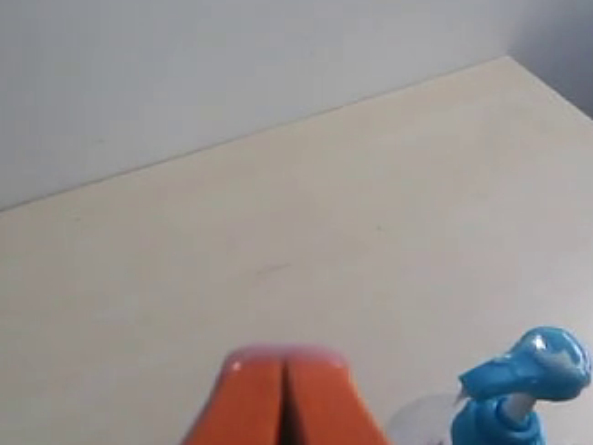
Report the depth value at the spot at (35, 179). Approximately 26.3 in.
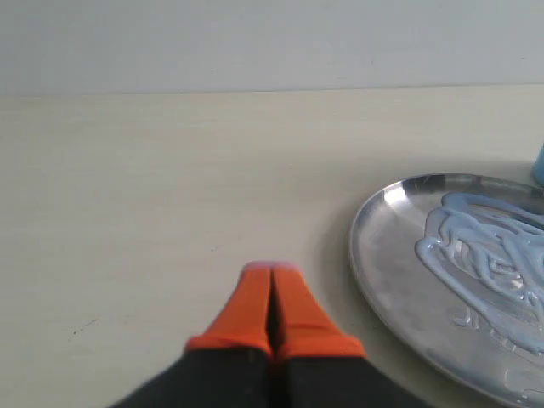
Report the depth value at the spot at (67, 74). Approximately 24.2 in.
